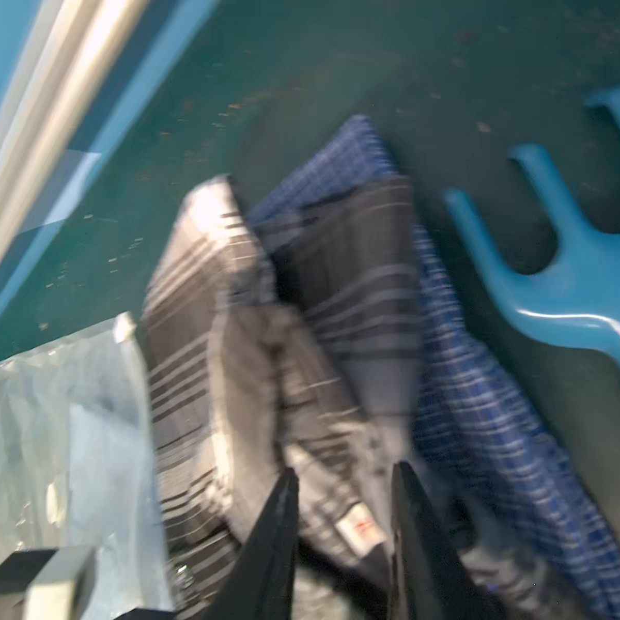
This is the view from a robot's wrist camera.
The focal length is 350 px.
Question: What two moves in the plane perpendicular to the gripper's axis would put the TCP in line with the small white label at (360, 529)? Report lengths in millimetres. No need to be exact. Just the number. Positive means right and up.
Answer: [6, -45]

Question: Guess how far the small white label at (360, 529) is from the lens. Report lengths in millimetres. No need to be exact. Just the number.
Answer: 133

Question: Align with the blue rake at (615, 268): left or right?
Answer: right

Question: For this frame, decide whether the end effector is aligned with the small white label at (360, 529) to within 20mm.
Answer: no

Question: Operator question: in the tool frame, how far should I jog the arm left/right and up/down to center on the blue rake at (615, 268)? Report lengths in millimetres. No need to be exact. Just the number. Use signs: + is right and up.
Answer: [98, 41]

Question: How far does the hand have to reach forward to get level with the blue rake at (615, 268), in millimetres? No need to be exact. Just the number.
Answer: 57

